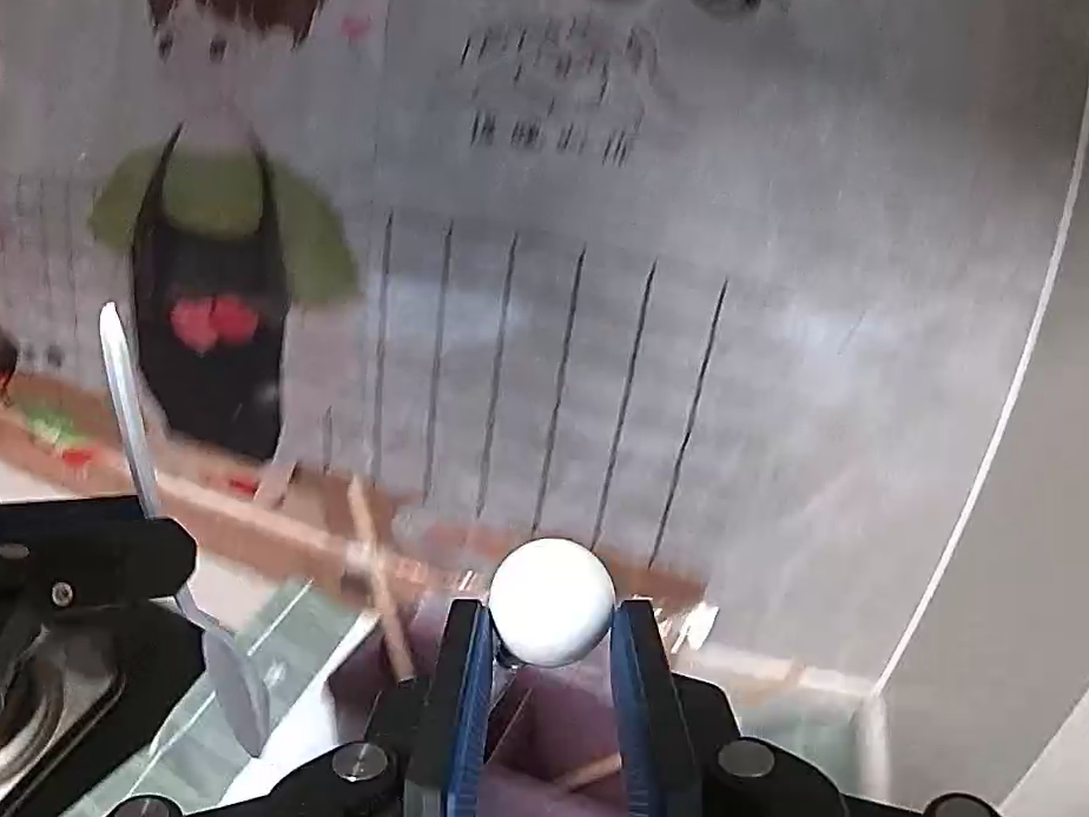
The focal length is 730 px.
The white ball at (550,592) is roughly 0.8 inches across.
